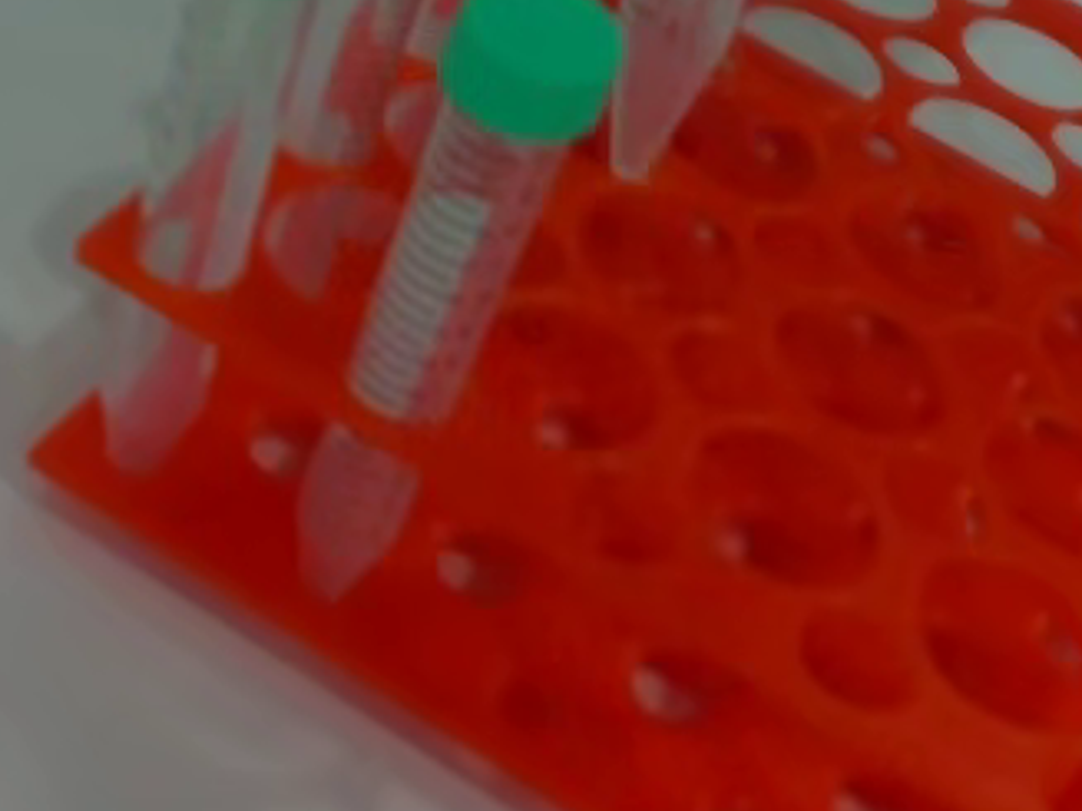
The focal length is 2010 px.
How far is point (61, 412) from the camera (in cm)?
31.9
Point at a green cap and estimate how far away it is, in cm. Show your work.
Pixel: (531, 54)
Edge pixels: (450, 30), (610, 84)
Size in the image = sqrt((610 - 450)^2 + (84 - 30)^2) = 169 px
Real size: about 2.0 cm
Depth = focal length * real size / size in the image = 2010 * 2.0 / 169 = 23.8 cm
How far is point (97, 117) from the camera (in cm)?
37.2
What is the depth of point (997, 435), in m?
0.318
